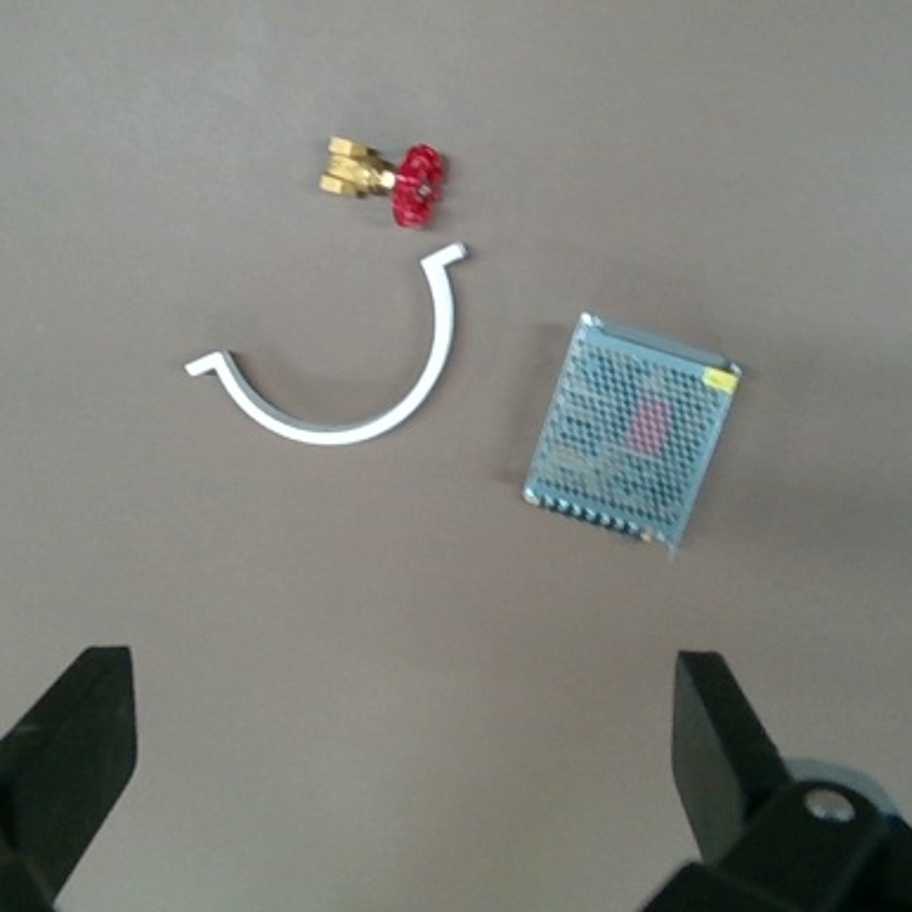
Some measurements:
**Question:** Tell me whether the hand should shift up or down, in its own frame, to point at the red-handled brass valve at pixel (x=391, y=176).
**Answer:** up

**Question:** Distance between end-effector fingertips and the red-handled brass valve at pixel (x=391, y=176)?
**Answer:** 445 mm

